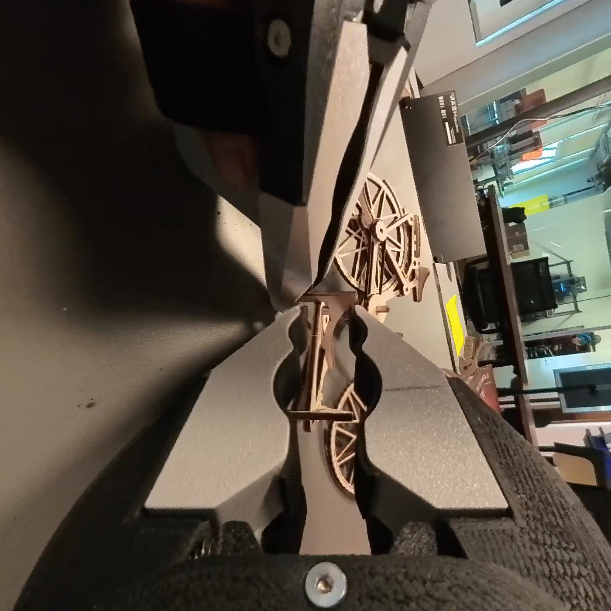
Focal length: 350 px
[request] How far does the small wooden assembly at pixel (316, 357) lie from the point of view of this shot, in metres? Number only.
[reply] 0.14
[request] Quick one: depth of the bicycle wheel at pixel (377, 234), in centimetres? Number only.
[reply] 19
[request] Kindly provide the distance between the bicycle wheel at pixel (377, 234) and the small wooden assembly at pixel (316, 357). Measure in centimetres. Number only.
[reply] 9
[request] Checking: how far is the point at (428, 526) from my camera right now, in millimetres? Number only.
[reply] 56
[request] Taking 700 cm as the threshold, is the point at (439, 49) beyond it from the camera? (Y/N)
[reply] N
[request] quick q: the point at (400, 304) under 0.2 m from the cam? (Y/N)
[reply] N
